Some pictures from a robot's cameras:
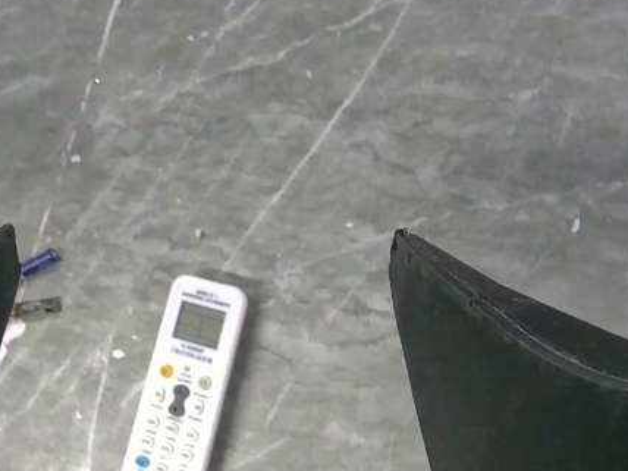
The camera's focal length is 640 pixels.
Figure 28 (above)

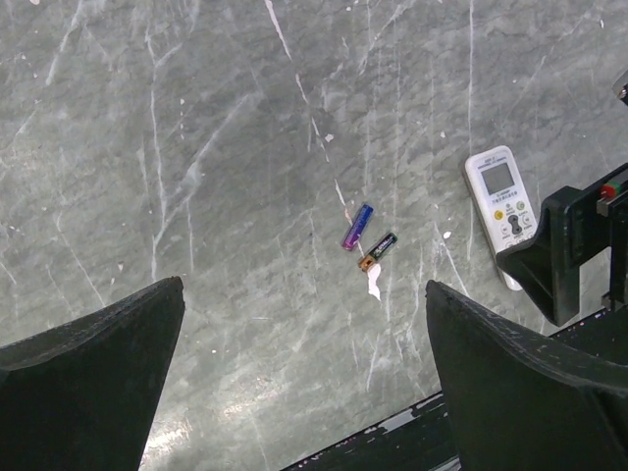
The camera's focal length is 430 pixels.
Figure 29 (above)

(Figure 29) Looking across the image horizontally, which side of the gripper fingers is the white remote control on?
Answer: Right
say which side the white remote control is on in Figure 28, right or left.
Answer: Left
